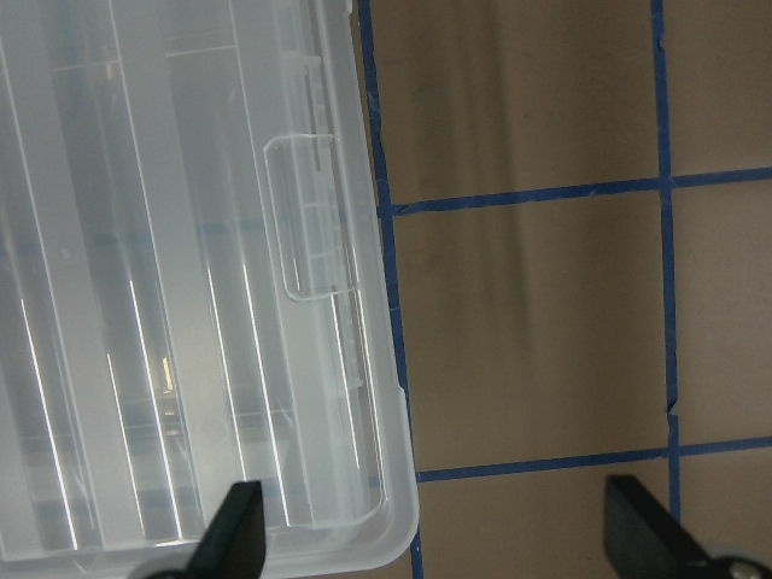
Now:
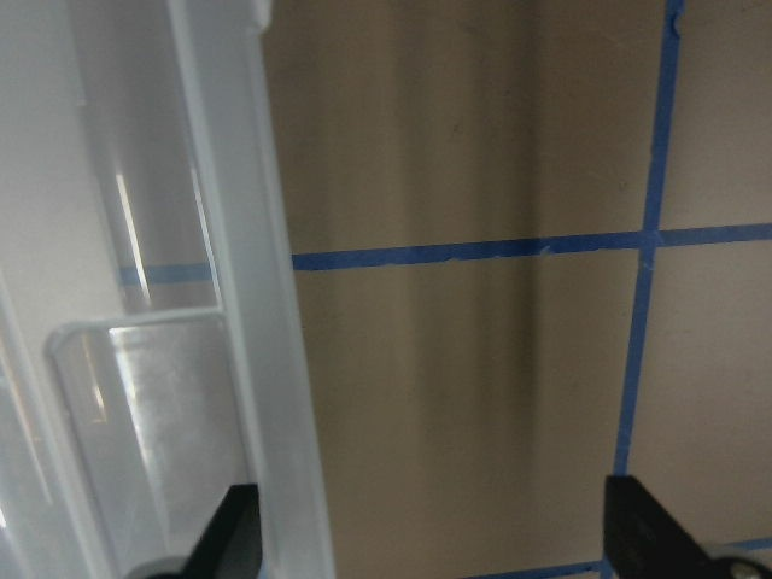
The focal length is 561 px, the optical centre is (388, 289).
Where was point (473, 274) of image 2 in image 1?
[544, 211]
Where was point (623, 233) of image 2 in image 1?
[646, 179]
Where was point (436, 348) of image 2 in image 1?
[522, 265]
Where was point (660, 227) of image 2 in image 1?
[672, 174]
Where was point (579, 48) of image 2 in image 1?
[600, 62]
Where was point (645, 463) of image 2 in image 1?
[691, 360]
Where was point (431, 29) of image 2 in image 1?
[507, 58]
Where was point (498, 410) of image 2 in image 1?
[571, 313]
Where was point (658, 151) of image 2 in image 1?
[662, 123]
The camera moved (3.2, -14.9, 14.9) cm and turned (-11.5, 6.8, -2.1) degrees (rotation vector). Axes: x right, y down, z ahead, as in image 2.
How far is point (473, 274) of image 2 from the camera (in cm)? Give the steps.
In image 1: (544, 211)
Lens distortion: small
Corrected for the turn = (544, 211) rotated by (11.5, -6.8, 2.1) degrees = (485, 100)
Parallax in y = 100 - 274 = -174 px
Pixels from centre = 100 - 289 = -189 px
Depth = (focal length · move down - pixels from centre · move ahead) / parallax = (561 · (-14.9) - (-189) · 14.9) / (-174) = (-8358.9 - (-2816.1)) / (-174) = -5542.8 / (-174) = 31.9 cm
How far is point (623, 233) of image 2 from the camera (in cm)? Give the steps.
In image 1: (646, 179)
Lens distortion: small
Corrected for the turn = (646, 179) rotated by (11.5, -6.8, 2.1) degrees = (587, 73)
Parallax in y = 73 - 233 = -160 px
Pixels from centre = 73 - 289 = -216 px
Depth = (focal length · move down - pixels from centre · move ahead) / parallax = (561 · (-14.9) - (-216) · 14.9) / (-160) = (-8358.9 - (-3218.4)) / (-160) = -5140.5 / (-160) = 32.1 cm
